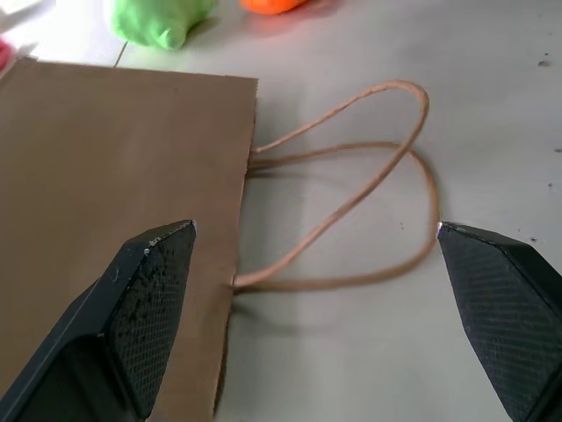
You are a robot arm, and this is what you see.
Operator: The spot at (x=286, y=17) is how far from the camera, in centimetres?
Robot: 27.3
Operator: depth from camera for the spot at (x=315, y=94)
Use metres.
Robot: 0.210
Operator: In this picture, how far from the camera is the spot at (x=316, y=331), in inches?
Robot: 5.4
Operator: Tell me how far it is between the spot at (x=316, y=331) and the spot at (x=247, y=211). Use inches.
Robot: 2.7
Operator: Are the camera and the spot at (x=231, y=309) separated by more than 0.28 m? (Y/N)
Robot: N
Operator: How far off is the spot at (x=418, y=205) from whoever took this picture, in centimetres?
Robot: 15.4
